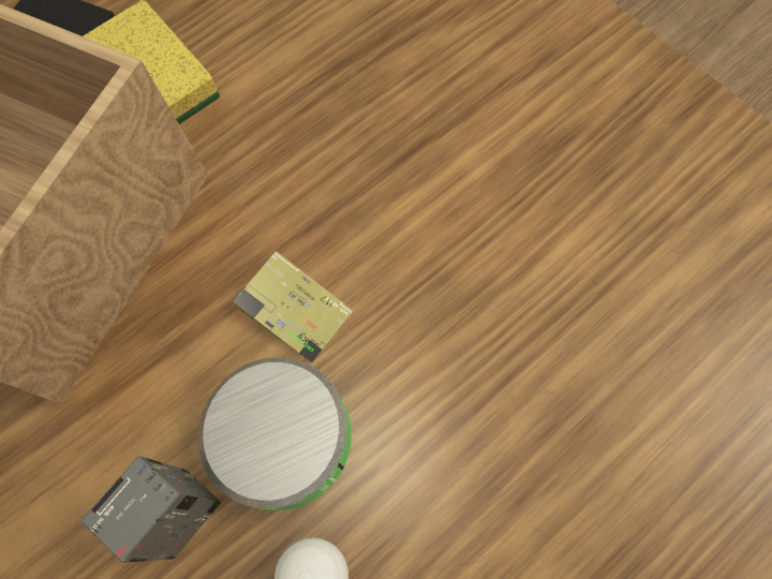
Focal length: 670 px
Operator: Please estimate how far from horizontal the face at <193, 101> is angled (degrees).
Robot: 88
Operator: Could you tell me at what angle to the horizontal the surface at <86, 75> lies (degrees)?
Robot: 90
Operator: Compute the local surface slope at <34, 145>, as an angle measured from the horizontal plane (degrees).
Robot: 0
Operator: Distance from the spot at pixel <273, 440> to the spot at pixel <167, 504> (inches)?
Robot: 2.7
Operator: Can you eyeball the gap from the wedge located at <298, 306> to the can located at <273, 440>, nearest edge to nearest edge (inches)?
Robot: 0.3
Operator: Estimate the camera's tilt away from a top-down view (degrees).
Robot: 21
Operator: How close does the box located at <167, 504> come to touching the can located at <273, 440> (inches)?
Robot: 0.3
